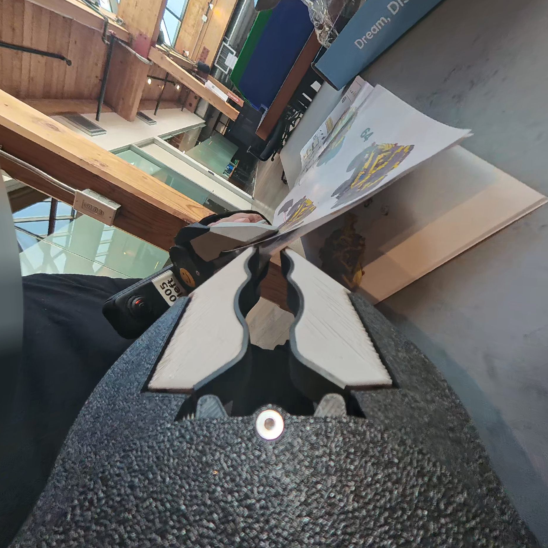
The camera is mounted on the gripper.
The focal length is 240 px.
Would you say the spot at pixel <151, 336> or the lifted page at <371, 161> is farther from the camera? -> The lifted page at <371, 161>.
What's the depth of the grey tabletop at <448, 342> in this frame? -> 93 millimetres.
What is the distance between the camera and the spot at pixel <132, 109>? -> 4537 millimetres.
Roughly how far is the lifted page at <371, 161> from the grey tabletop at <448, 342> in the actual scene? -> 120 millimetres.
